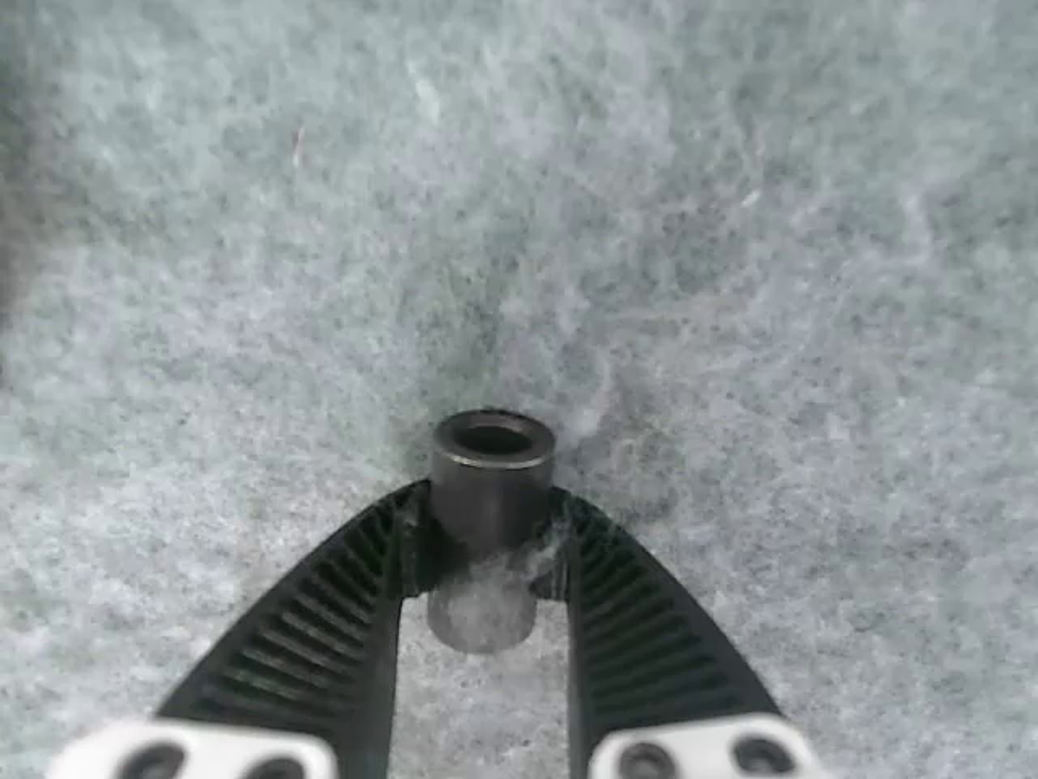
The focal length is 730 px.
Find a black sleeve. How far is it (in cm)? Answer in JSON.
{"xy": [490, 463], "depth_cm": 10.2}
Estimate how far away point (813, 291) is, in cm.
11.1
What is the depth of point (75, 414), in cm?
12.0
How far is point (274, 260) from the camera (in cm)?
11.1
